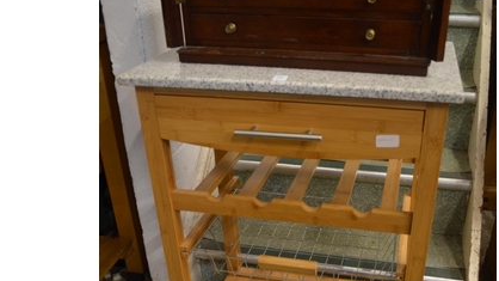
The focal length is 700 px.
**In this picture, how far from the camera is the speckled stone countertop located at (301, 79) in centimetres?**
124 centimeters.

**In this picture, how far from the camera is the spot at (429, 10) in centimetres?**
121 centimeters.

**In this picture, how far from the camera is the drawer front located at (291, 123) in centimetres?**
128 centimeters.

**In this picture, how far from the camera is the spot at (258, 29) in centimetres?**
130 centimeters.

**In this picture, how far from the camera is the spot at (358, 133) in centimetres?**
126 centimeters.

